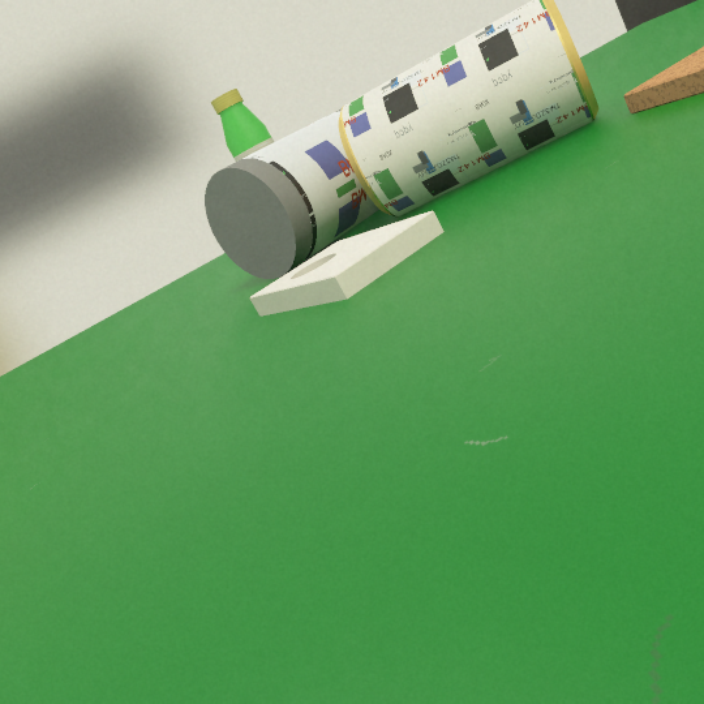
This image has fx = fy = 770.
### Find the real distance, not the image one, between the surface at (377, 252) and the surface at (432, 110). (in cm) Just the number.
11

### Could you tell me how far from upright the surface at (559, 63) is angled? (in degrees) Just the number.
3

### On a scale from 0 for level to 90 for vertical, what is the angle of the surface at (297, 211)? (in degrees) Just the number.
81

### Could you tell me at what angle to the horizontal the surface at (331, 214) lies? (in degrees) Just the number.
60

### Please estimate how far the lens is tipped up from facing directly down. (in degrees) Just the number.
76

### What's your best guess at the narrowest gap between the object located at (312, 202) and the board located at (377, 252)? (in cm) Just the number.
5

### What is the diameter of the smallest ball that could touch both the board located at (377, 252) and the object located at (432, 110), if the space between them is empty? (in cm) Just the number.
4

